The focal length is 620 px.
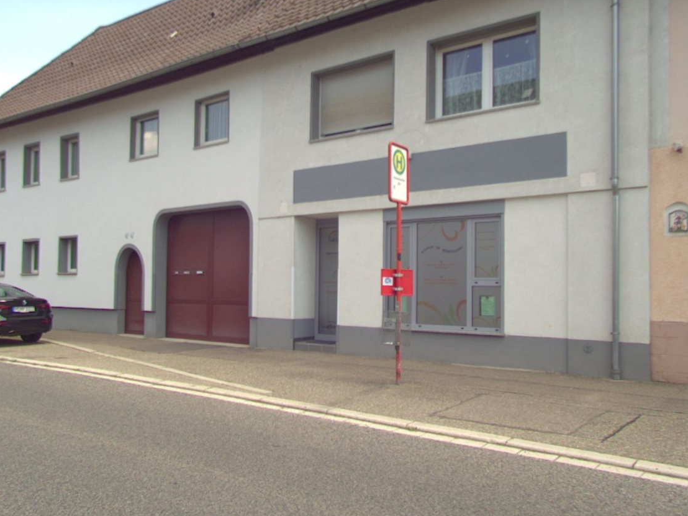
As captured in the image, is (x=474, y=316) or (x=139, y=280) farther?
(x=139, y=280)

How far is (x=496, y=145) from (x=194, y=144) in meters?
7.08

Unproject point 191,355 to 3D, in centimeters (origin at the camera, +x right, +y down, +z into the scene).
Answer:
(-291, 181, 1161)

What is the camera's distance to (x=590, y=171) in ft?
29.7

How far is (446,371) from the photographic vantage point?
9.46m

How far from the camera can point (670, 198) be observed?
8.52 meters

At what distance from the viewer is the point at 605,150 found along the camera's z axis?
8.94 meters

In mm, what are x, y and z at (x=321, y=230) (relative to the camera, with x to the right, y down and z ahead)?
(-461, -548, 12597)

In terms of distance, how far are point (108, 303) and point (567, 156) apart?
449 inches

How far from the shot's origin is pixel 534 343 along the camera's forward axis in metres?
9.39

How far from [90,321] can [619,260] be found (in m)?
12.8

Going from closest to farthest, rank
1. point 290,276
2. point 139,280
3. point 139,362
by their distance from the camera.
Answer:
point 139,362
point 290,276
point 139,280

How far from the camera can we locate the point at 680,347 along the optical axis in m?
8.39

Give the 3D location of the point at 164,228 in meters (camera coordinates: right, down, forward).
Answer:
(-4.37, -0.69, 14.74)

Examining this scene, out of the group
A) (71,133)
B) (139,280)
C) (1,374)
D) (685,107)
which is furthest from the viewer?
(71,133)

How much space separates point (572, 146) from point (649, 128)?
3.20 ft

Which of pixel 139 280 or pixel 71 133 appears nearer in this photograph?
pixel 139 280

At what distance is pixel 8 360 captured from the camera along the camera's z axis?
10.8 m

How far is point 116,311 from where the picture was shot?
15354mm

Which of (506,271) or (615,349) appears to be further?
(506,271)

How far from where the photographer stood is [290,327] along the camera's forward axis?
12051mm

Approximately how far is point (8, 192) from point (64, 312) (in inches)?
181

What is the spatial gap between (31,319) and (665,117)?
40.5 feet
